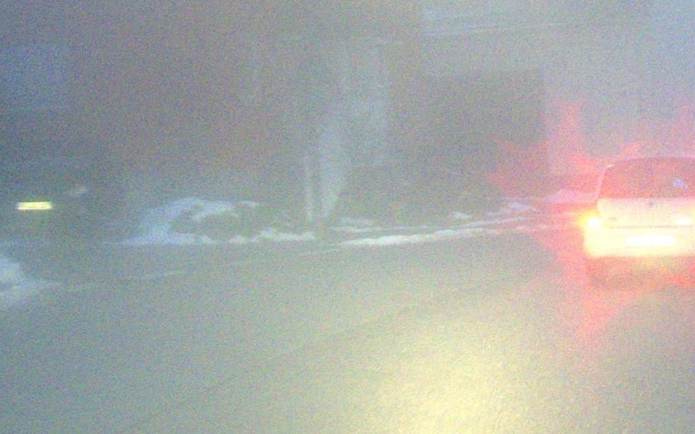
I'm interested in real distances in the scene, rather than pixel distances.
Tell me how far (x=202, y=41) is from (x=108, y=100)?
6.90 feet

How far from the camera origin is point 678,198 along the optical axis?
69.0 feet

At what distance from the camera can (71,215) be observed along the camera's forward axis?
3030 centimetres

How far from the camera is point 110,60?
35.6m

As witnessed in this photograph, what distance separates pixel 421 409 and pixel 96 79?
24.4 meters

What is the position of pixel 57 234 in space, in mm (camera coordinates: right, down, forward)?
(-4379, 269, 30324)

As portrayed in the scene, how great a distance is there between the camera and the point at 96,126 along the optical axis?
35835 mm

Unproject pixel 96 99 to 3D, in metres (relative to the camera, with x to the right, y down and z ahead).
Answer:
(-4.47, -2.08, 35.78)

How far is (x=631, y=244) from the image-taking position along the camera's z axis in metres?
21.0

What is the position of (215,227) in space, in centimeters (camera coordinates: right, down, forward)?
(-199, 15, 3024)

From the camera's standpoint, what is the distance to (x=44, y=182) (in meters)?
30.2

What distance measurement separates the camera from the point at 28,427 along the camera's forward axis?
1080 centimetres

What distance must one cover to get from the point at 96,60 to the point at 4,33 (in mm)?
1885

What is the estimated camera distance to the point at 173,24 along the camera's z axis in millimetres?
35154

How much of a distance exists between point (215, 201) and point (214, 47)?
5.38 metres

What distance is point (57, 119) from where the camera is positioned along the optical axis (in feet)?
118
